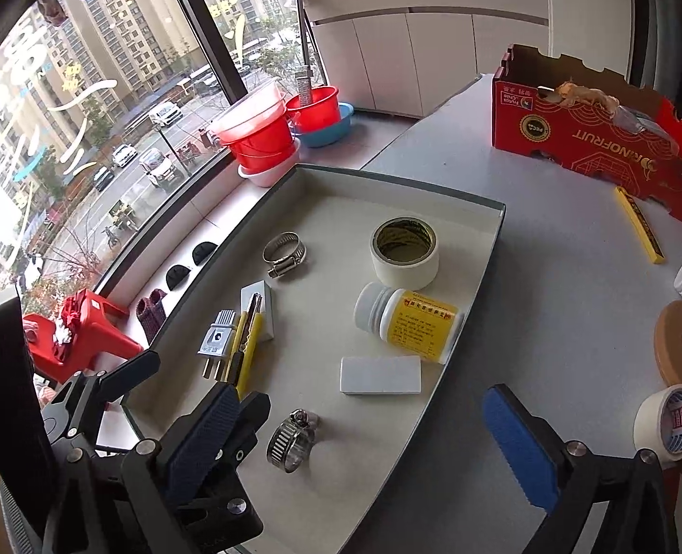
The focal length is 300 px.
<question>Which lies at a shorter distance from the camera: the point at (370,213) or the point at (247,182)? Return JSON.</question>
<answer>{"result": "point at (370,213)"}</answer>
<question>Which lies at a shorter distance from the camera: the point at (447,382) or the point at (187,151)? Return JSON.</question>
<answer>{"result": "point at (447,382)"}</answer>
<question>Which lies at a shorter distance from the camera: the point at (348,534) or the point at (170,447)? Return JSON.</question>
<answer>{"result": "point at (170,447)"}</answer>
